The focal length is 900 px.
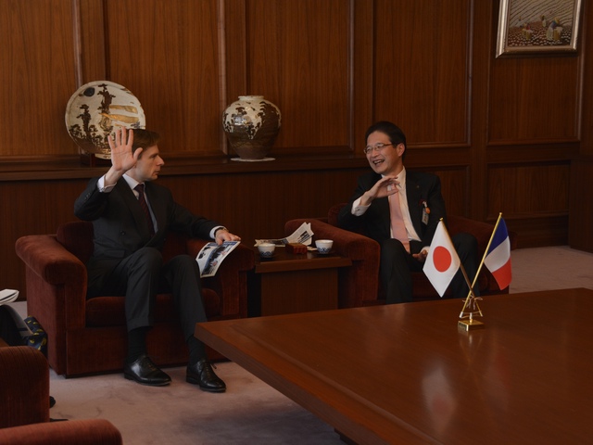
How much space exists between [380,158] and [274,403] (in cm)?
174

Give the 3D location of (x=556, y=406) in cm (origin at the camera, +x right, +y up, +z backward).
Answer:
(71, -50, -247)

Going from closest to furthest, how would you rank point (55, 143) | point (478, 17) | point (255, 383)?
point (255, 383) → point (55, 143) → point (478, 17)

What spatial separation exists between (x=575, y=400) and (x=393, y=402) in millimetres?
509

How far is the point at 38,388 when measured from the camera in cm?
246

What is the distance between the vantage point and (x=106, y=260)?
173 inches

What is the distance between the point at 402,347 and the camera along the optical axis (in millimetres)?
3131

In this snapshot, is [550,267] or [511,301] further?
[550,267]

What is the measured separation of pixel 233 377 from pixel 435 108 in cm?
384

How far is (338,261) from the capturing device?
4.67 m

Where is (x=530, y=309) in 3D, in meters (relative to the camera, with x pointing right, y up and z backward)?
(0.96, -0.36, -3.71)

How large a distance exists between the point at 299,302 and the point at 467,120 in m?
3.41

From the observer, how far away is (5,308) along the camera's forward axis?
11.8 feet

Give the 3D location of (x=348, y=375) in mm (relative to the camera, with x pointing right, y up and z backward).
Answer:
(162, -473, -2805)

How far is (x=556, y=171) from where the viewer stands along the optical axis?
7.93 metres

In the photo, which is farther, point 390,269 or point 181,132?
point 181,132

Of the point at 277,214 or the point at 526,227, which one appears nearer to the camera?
the point at 277,214

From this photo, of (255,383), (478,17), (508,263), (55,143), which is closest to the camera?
(508,263)

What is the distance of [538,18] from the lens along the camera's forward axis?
758 cm

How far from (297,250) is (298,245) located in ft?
0.19

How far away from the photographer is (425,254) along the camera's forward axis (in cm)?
482

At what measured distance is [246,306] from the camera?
458cm

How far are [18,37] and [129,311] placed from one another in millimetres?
2673
